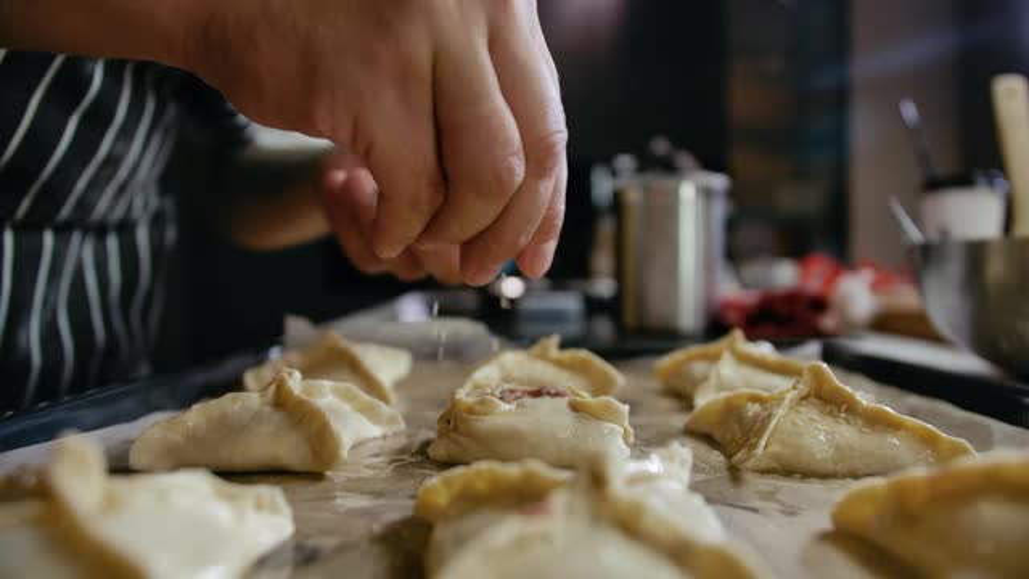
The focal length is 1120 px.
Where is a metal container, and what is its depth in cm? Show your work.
Position in the image: (671, 250)
Opposite edges: (661, 330), (679, 176)
Apparent span = √((679 − 661)² + (330 − 176)²) = 155 px
Actual span ≈ 13.0 cm
Distance from the camera = focal length × actual span ÷ apparent span = 1120 × 13.0 ÷ 155 = 93.9 cm
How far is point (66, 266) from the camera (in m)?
0.719
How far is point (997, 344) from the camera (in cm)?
63.4
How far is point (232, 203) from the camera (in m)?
0.976
